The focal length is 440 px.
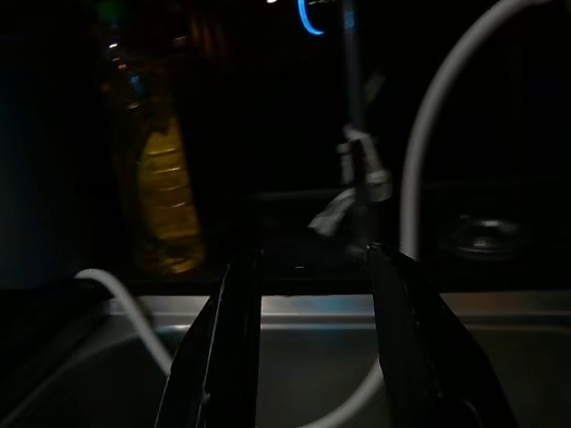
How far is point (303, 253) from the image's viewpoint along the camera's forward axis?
44.9 cm

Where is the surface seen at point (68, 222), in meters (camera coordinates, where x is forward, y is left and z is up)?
(0.453, 0.224, -0.008)

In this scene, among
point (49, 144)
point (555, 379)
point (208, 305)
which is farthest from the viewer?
point (49, 144)

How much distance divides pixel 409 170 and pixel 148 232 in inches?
11.08

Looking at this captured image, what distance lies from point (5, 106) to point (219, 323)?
42.2cm

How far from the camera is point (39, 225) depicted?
1.431 feet

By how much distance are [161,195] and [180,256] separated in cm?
6.6

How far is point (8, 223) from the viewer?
428 mm

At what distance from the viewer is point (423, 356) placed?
72mm

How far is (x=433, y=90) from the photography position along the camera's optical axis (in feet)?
0.954

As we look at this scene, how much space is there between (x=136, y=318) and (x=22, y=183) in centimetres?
17.1

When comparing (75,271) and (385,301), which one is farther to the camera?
(75,271)

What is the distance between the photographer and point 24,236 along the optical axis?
1.423 ft

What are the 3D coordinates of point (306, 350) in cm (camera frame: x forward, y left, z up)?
(39.2, -1.8, -11.8)

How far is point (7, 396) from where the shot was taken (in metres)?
0.335

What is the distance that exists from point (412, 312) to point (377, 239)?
12.76 inches

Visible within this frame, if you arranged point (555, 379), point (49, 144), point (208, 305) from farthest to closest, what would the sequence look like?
point (49, 144) > point (555, 379) > point (208, 305)

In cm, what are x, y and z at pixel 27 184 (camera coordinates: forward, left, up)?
(42.3, 24.9, 2.9)

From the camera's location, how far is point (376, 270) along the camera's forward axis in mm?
105

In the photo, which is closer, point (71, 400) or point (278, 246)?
point (71, 400)

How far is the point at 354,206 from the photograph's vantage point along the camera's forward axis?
0.368m

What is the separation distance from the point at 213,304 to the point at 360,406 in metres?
0.333

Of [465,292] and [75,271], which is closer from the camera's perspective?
[465,292]
